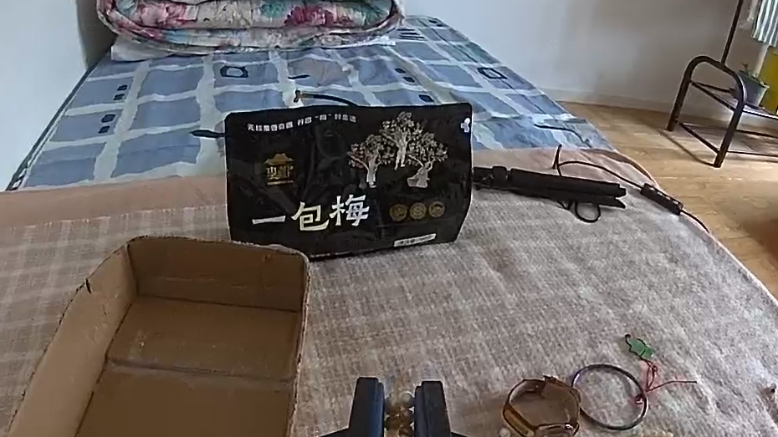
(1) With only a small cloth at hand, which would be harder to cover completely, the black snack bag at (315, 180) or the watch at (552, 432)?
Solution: The black snack bag.
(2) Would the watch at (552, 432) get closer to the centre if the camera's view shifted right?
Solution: Yes.
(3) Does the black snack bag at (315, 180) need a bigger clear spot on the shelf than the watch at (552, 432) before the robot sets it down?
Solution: Yes.
